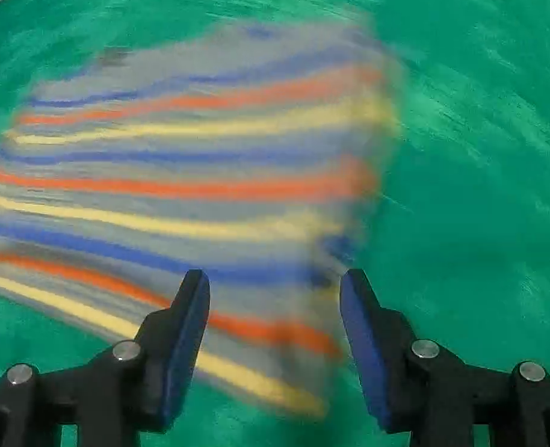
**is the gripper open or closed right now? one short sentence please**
the gripper is open.

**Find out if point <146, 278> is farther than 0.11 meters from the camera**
Yes

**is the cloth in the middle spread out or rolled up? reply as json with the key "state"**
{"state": "spread out"}

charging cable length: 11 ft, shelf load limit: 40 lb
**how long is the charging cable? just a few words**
11 ft

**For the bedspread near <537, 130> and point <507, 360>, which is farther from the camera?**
bedspread near <537, 130>

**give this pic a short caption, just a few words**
striped cloth on a green surface

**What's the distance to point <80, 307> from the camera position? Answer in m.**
0.228

